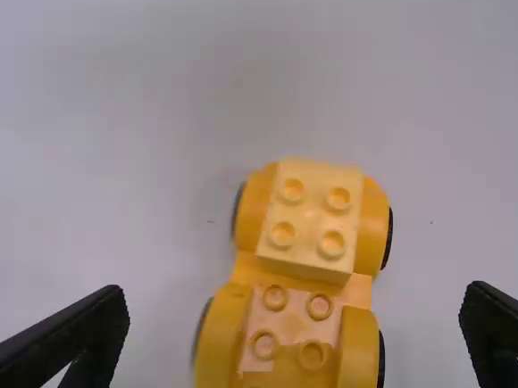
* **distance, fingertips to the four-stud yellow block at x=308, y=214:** 0.034 m
